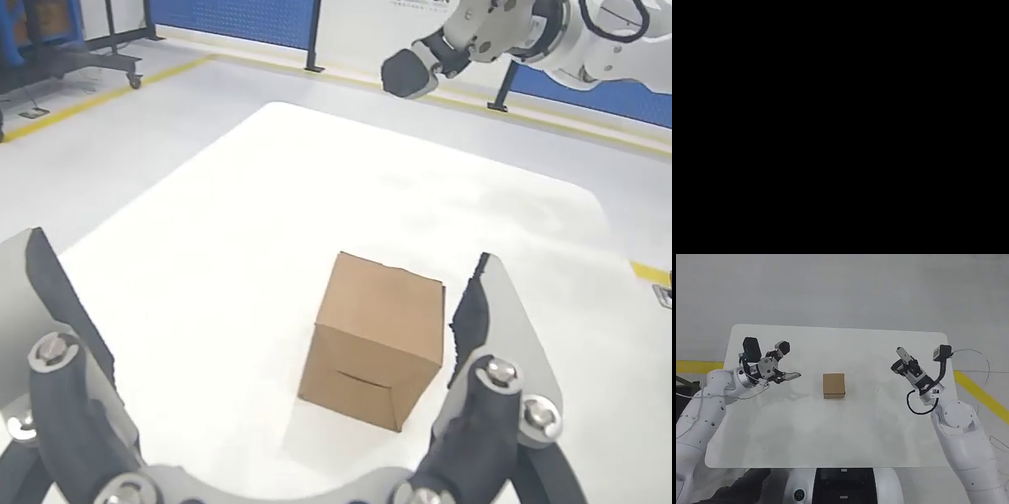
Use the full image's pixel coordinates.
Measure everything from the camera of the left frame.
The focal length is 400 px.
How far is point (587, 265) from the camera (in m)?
0.482
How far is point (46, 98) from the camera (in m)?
2.270
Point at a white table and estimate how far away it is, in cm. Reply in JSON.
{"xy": [520, 226], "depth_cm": 53.1}
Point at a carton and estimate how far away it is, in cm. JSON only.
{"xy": [375, 344], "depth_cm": 23.5}
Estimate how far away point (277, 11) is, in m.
3.078
